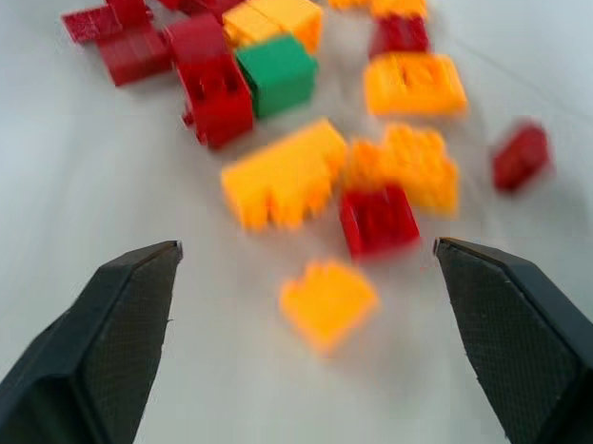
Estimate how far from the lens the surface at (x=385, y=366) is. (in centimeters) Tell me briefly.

Measured from the camera, the surface at (x=385, y=366) is 16.2 cm away.

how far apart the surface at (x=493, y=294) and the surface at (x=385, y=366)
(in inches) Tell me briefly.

The estimated distance from the surface at (x=385, y=366) to the surface at (x=493, y=294) is 3.8 in.

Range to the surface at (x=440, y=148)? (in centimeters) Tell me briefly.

From where the picture was taken, the surface at (x=440, y=148) is about 19.5 cm away.

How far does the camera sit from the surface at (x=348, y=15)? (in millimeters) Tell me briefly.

From the lens, the surface at (x=348, y=15) is about 275 mm away.

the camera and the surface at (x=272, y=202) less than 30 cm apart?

Yes

